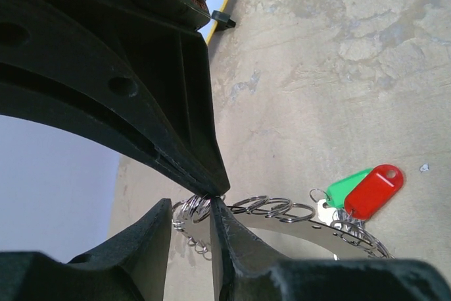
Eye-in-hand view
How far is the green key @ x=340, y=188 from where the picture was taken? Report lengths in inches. About 9.2 inches.
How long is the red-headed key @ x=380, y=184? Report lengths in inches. About 1.9 inches.
